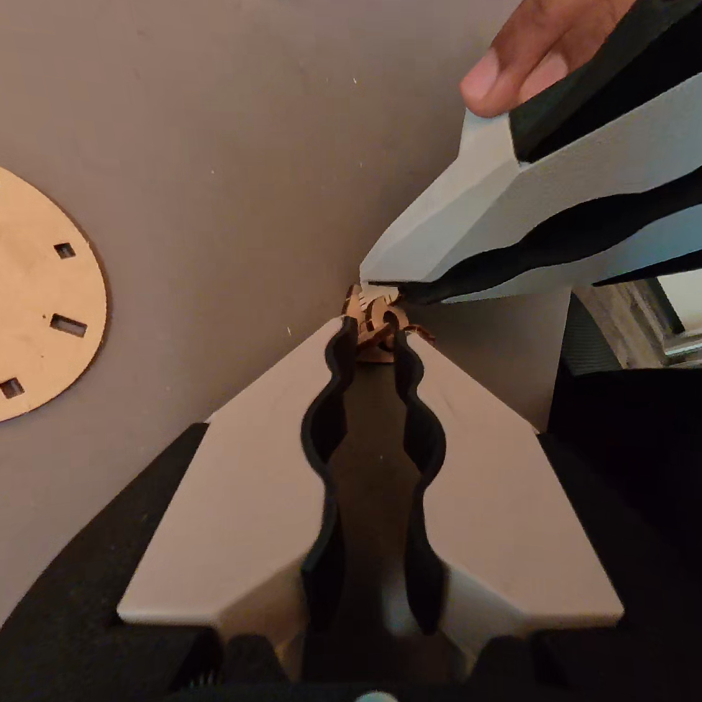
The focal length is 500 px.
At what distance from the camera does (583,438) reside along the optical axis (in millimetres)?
242

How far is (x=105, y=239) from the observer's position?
0.390ft

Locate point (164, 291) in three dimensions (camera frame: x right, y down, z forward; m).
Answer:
(-0.044, -0.013, 0.125)

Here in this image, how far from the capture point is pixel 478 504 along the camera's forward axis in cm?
7.7

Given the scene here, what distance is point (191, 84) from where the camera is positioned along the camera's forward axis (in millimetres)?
147

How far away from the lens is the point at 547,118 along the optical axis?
0.329ft

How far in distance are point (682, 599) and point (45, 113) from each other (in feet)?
0.490

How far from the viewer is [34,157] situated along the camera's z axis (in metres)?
0.114

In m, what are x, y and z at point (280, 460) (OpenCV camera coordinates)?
(-0.012, 0.020, 0.088)

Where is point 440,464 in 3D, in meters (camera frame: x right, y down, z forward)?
(0.017, 0.022, 0.092)

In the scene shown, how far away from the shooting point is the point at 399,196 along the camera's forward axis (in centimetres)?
20.0

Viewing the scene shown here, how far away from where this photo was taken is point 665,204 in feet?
0.391

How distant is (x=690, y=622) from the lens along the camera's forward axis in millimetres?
58

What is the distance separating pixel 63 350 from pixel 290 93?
11.6 cm
